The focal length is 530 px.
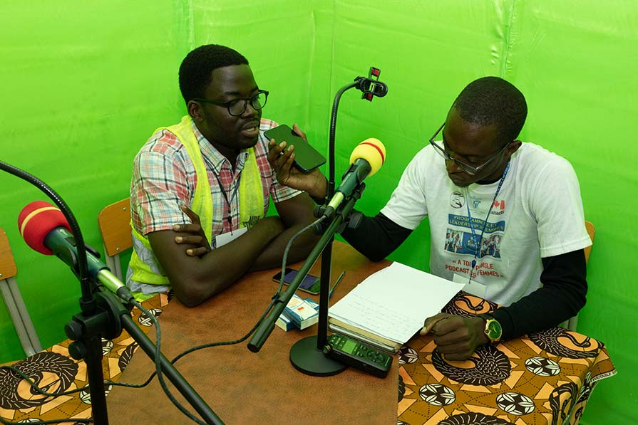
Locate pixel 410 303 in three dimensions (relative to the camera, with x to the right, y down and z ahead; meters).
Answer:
(0.28, 0.28, 1.62)

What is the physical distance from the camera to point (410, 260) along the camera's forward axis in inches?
112

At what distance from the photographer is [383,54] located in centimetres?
265

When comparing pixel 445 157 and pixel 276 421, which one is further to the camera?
pixel 445 157

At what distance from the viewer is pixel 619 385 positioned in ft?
7.75

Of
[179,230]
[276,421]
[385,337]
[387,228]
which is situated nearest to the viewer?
[276,421]

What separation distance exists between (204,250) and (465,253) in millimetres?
960

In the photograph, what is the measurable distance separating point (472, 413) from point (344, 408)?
30 cm

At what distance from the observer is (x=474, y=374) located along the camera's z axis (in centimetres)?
140

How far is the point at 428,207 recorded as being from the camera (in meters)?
2.04

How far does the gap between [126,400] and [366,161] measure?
801 millimetres

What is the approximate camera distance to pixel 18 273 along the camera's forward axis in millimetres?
2160

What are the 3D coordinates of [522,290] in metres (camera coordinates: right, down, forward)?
(0.77, 0.29, 2.01)

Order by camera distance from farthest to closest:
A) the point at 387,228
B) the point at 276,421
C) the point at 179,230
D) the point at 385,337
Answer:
1. the point at 387,228
2. the point at 179,230
3. the point at 385,337
4. the point at 276,421

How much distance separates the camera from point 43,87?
6.67ft

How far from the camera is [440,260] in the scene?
6.84ft

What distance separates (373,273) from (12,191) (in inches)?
55.7

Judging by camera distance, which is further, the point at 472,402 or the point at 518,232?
the point at 518,232

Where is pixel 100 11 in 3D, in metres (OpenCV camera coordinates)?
(-0.87, -0.80, 2.12)

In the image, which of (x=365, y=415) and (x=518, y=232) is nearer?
(x=365, y=415)

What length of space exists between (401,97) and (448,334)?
1.50 m

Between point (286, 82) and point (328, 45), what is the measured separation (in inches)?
12.0

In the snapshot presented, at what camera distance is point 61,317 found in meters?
2.36
